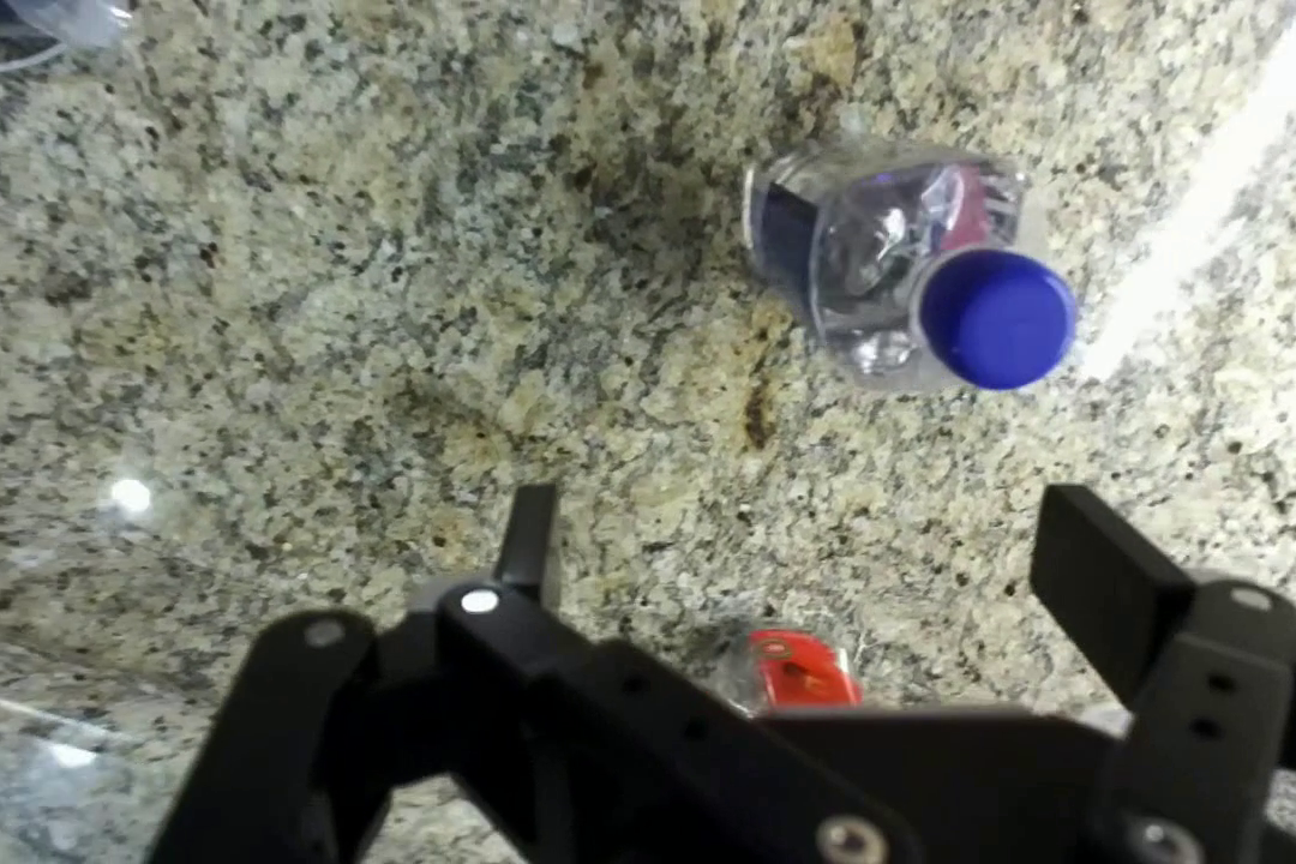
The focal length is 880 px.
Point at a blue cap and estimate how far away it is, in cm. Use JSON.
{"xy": [999, 304], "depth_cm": 19.0}
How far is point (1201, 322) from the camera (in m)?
0.383
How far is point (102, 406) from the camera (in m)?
0.383
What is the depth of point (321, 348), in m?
0.376
